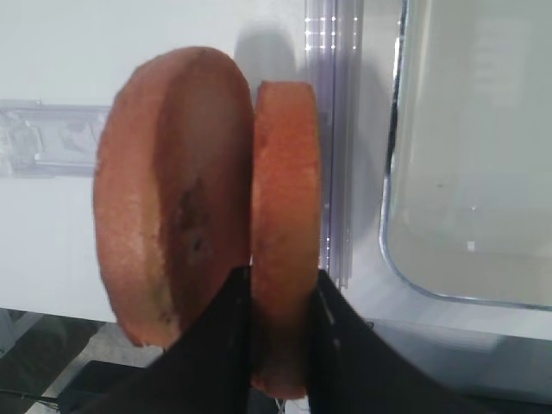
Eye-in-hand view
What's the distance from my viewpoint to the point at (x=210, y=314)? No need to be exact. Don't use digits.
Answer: Ninety millimetres.
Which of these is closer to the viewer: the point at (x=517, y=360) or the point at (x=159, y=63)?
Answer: The point at (x=159, y=63).
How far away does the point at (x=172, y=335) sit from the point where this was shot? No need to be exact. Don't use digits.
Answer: One hundred ten millimetres.
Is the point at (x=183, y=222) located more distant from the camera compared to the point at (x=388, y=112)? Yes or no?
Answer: No.
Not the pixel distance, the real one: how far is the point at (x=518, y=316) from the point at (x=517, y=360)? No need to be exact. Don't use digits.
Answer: Three hundred twenty-eight millimetres.
